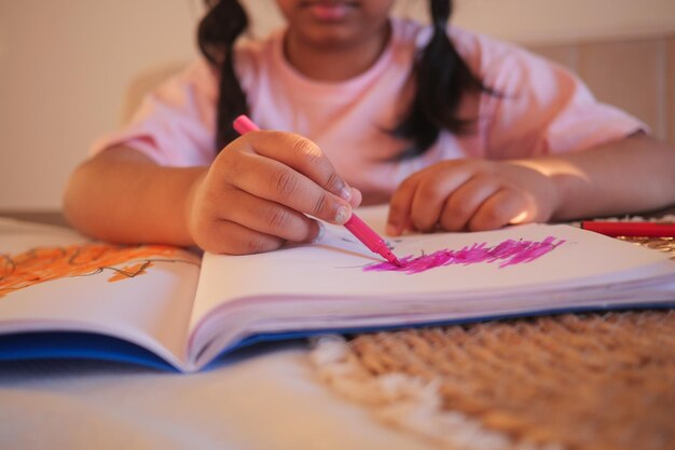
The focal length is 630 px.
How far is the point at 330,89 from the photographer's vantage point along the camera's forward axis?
0.85m

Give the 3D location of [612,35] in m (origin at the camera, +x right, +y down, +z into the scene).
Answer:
(0.47, -0.32, 1.07)

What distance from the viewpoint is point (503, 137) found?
2.67ft

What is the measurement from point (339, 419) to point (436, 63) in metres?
0.69

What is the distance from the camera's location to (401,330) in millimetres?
282

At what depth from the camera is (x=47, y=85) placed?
1513 mm

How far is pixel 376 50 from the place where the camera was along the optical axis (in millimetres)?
890

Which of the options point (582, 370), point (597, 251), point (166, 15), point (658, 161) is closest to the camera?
point (582, 370)

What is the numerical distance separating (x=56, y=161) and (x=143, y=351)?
1.42 meters

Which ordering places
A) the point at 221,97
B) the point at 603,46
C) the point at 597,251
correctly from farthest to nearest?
the point at 603,46
the point at 221,97
the point at 597,251

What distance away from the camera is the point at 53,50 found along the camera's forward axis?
58.8 inches

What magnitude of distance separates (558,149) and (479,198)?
32 centimetres

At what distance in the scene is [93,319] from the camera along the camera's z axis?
261 mm

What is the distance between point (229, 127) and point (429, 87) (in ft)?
0.88

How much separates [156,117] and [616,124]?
552mm

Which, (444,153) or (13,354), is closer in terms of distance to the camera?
(13,354)

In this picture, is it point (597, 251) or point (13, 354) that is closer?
point (13, 354)

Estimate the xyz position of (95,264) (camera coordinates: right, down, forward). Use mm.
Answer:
(-171, 28, 443)

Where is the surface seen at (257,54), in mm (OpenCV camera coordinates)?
(-118, -250, 923)

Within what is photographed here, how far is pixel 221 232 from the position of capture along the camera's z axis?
0.39 meters

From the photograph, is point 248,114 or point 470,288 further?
point 248,114

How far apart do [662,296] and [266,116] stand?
65 centimetres

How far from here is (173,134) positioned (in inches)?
31.8
